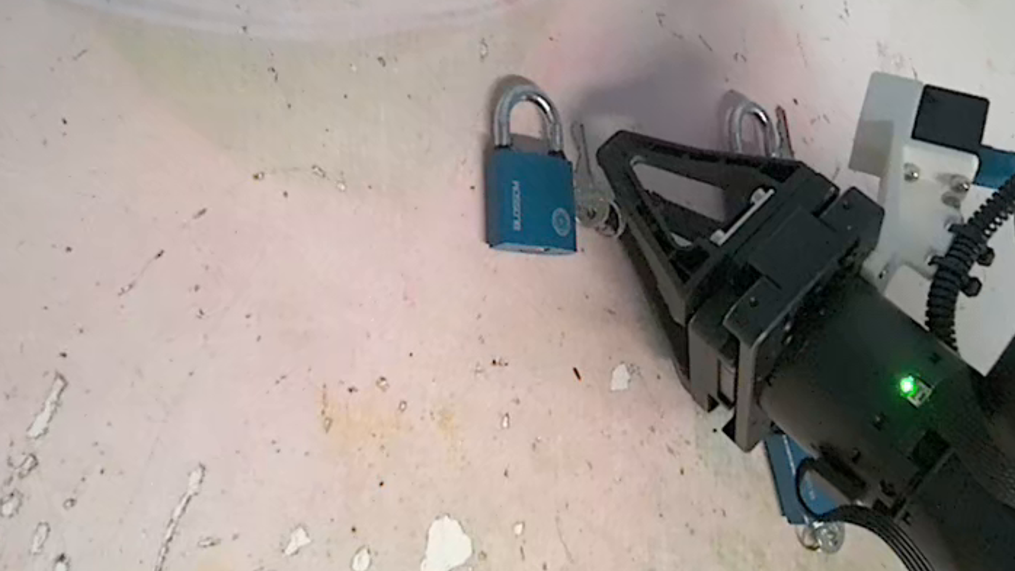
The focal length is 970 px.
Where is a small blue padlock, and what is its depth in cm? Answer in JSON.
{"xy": [525, 196], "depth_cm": 37.1}
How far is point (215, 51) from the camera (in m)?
0.317
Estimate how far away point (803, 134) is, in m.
0.518
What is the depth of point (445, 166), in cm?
36.6
